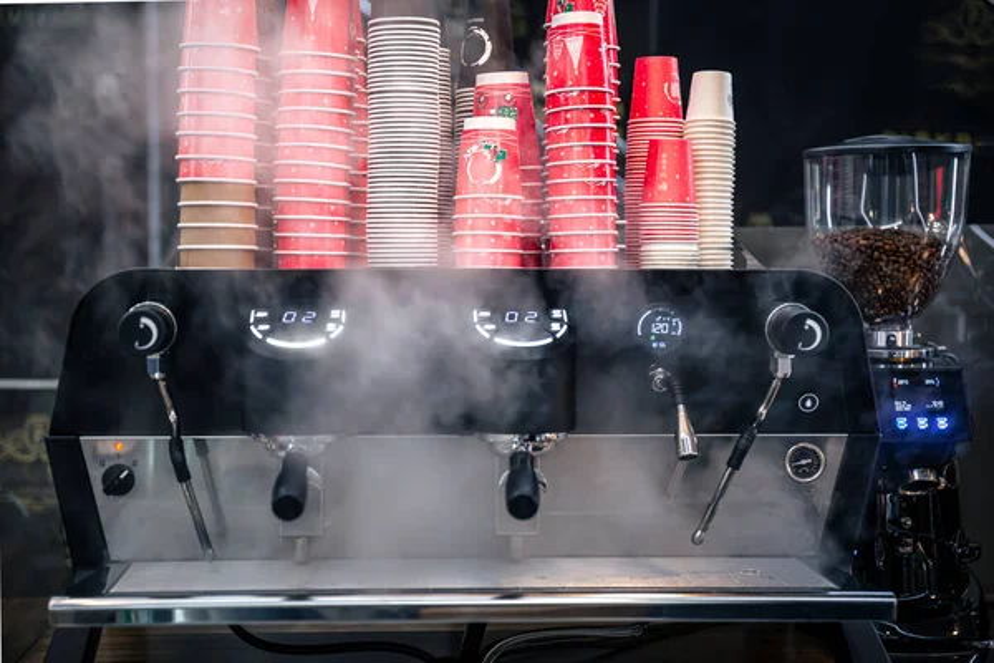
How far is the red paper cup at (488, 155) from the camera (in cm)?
102.8
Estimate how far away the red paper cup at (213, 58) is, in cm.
99.9
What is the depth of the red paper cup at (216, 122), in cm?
100.4
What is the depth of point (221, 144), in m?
1.01
